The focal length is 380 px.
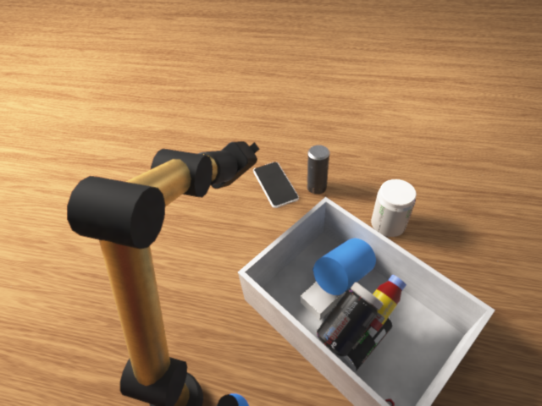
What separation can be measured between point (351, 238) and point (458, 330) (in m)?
0.274

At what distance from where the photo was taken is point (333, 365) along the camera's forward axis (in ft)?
2.063

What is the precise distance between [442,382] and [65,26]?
78.58 inches

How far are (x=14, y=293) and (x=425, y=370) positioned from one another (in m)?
0.895

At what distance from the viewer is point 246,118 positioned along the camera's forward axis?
1.223 m

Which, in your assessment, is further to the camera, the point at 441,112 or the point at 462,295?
the point at 441,112

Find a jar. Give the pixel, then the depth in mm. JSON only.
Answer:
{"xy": [349, 320], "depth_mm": 616}

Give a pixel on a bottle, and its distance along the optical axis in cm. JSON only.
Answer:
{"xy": [389, 299], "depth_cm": 66.5}

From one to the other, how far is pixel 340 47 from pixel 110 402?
54.10 inches

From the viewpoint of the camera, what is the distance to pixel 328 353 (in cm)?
62.1

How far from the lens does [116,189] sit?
0.390 metres

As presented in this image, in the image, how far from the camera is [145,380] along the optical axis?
53.6cm

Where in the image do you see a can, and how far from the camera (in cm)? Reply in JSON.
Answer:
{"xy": [318, 169], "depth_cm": 92.2}

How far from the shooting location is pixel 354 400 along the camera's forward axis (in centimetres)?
65.6

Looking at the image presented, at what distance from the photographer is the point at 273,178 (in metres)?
1.033

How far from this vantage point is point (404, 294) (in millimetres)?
802

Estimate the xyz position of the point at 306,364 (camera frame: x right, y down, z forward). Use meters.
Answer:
(0.068, 0.312, 0.725)

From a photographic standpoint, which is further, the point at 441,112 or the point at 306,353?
the point at 441,112

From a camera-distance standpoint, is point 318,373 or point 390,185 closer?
point 318,373

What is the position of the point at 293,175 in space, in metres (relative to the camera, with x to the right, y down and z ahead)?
(0.063, -0.077, 1.049)
